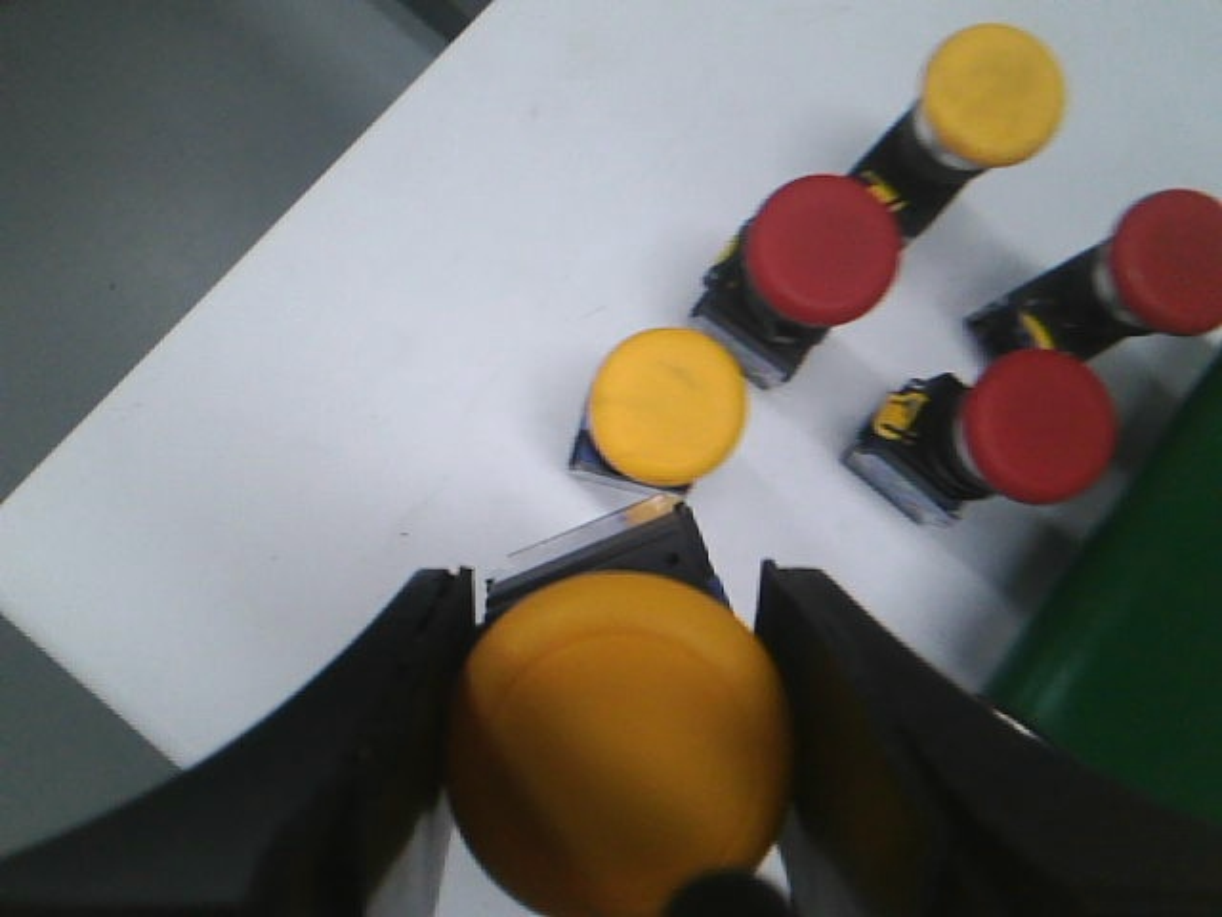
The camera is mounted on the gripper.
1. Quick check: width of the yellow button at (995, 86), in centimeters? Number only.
3.6
